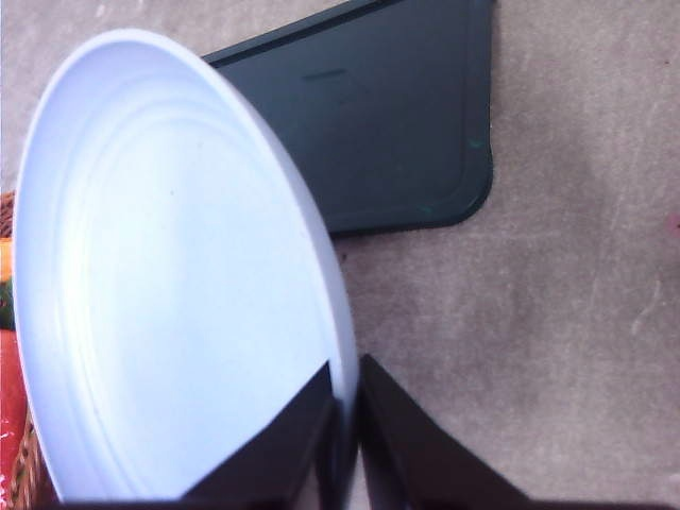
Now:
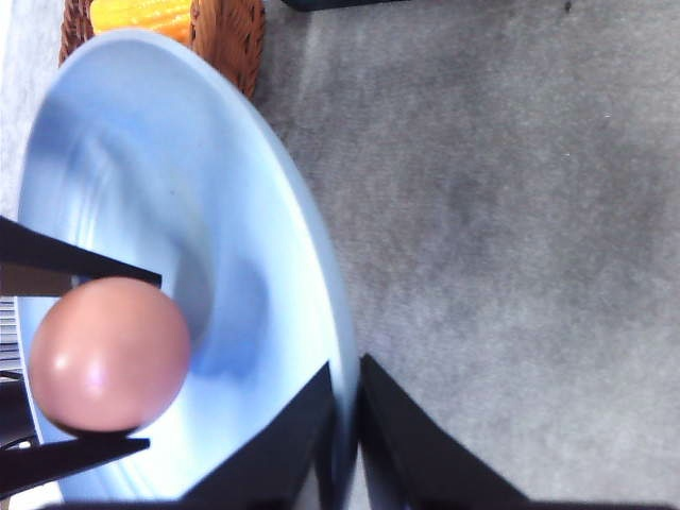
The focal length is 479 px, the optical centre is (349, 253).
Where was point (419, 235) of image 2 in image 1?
hidden
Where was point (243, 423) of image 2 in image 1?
out of view
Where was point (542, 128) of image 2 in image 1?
hidden
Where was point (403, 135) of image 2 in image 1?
hidden
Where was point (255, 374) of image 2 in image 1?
out of view
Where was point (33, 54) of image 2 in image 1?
out of view
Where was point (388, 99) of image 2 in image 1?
hidden
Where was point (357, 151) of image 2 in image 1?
hidden
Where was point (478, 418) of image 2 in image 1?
out of view
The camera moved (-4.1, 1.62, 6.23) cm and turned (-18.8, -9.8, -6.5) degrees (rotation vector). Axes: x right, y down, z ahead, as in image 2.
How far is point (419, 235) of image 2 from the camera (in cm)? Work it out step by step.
Same point in image 1: hidden, so can't triangulate
Depth ≈ 22.9 cm
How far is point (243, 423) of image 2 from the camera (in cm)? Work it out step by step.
Same point in image 1: out of view, so can't triangulate
Depth ≈ 15.9 cm
